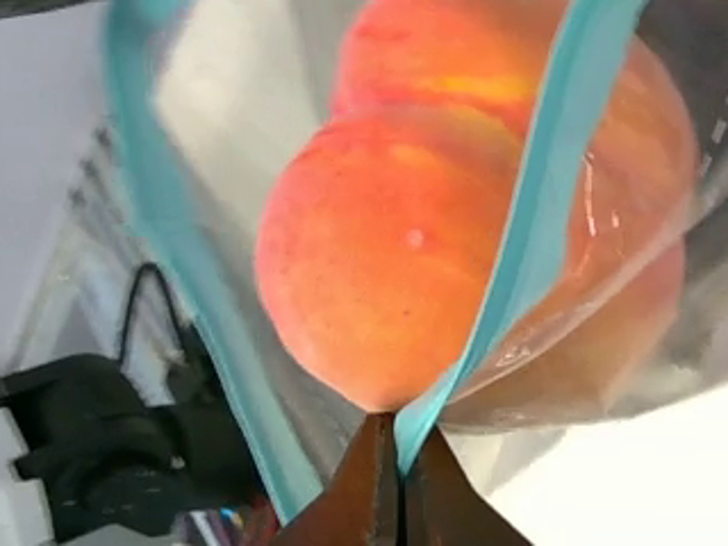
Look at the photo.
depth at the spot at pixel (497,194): 5.0 inches
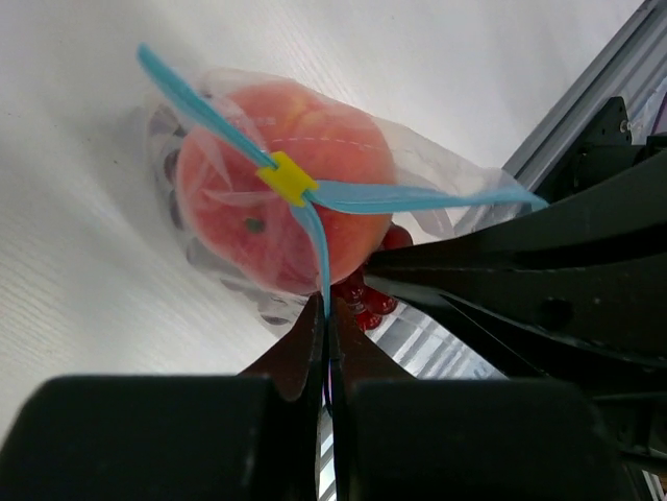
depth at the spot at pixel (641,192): 3.4 inches
